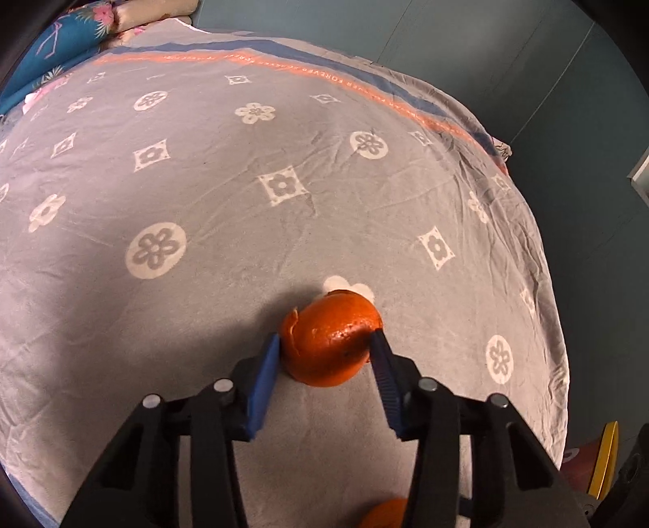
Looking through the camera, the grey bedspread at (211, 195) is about 0.170m away.
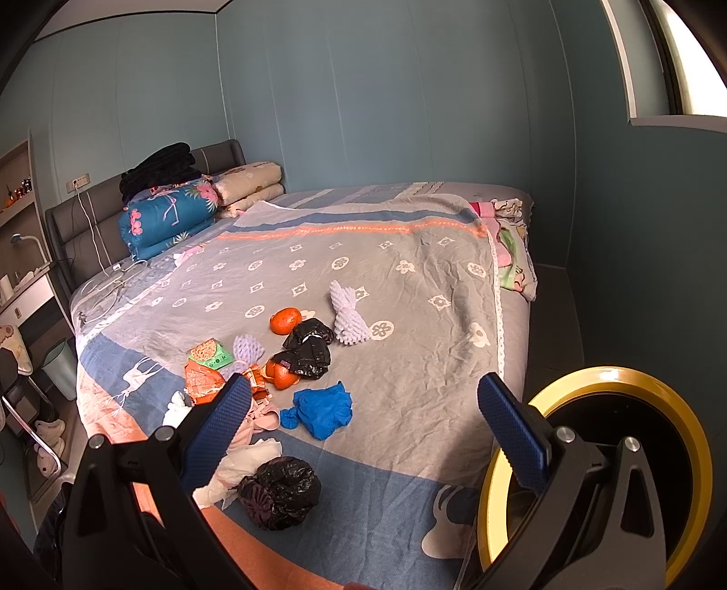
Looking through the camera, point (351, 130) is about 1.651m away.
